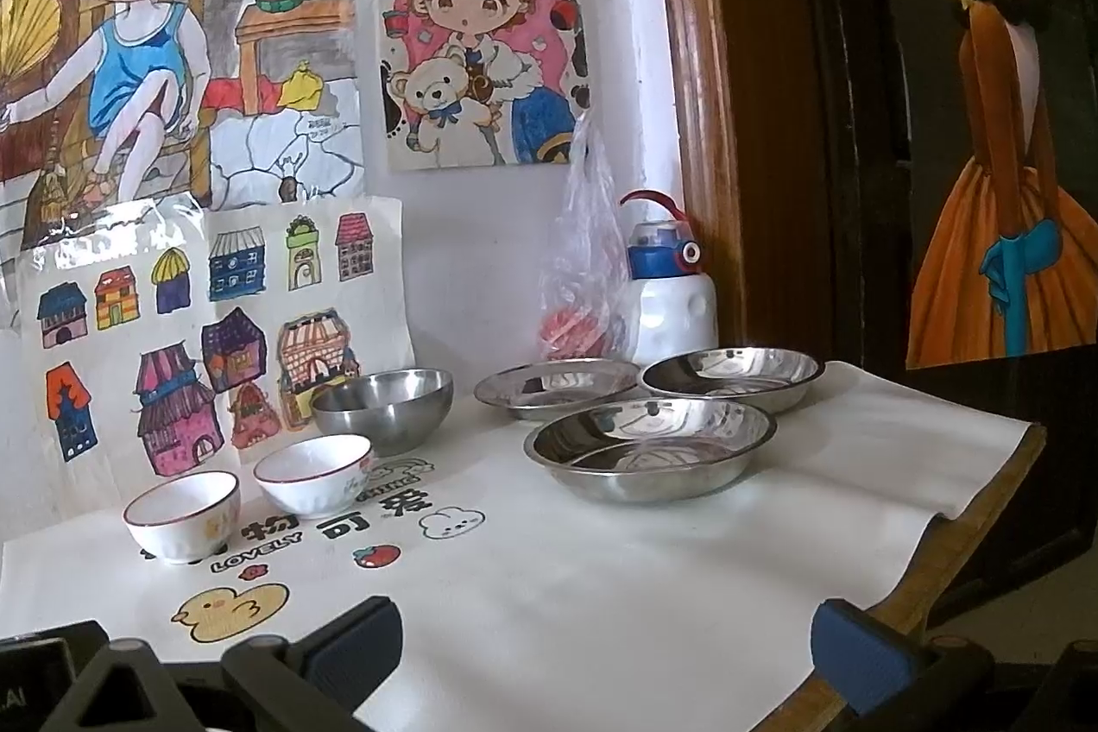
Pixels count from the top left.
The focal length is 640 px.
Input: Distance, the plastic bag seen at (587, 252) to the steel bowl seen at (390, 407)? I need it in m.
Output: 0.261 m.
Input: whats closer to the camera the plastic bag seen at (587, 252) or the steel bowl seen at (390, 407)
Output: The steel bowl.
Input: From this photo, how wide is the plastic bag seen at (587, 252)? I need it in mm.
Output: 80 mm.
